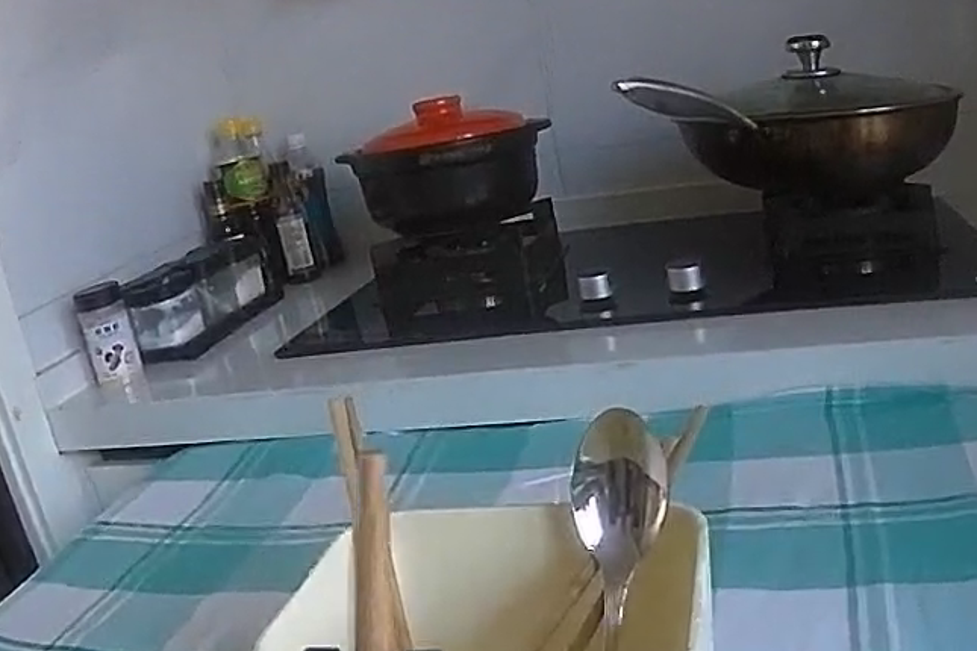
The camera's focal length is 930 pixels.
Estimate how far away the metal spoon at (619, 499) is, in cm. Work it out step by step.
Real size ≈ 9.2 cm
Edge pixels: (619, 408), (619, 632)
Apparent size = 632 - 408 = 224 px
Depth = focal length × real size / apparent size = 930 × 9.2 / 224 = 38.2 cm
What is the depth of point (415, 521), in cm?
42.4
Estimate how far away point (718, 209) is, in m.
1.182
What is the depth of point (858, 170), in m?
0.777
